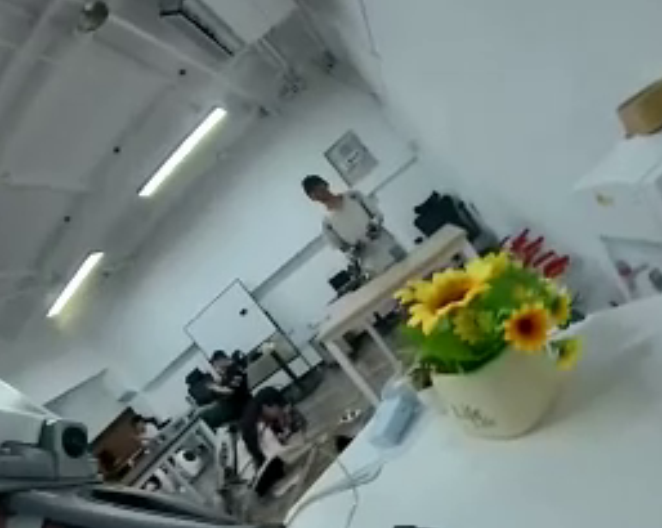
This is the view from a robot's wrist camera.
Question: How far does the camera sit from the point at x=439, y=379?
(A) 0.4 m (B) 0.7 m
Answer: A

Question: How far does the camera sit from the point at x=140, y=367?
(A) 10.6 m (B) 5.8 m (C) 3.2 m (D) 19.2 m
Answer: B

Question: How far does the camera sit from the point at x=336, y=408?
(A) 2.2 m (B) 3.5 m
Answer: B

